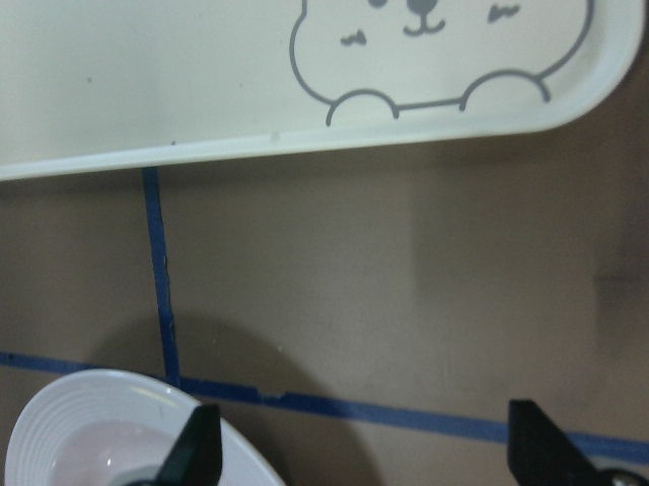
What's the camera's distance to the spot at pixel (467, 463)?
About 212 millimetres
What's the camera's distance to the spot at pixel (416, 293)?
About 208 millimetres
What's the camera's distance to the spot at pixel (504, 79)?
About 179 millimetres
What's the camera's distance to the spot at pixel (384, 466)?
About 228 millimetres
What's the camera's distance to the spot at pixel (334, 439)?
About 236 millimetres
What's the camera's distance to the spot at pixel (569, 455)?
About 112 millimetres
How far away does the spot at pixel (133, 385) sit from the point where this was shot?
About 233 millimetres
